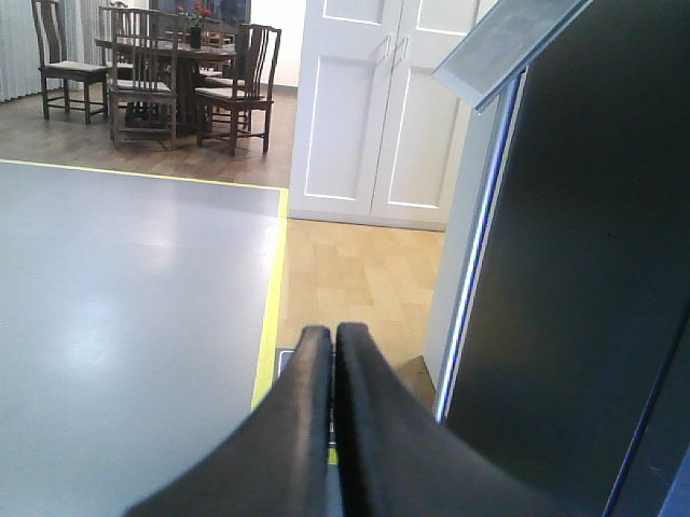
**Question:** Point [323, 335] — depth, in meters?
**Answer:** It's roughly 0.12 meters from the lens.

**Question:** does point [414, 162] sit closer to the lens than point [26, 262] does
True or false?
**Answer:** False

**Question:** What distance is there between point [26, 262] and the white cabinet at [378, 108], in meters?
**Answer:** roughly 1.77 meters

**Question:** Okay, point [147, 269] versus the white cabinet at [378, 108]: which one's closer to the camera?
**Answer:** Point [147, 269], by the look of it.

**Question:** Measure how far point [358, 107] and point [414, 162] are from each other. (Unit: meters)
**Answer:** About 0.42 meters, straight-line.

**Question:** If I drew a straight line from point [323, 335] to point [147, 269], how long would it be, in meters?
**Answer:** The distance is about 2.28 meters.

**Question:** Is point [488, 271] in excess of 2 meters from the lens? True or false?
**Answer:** False

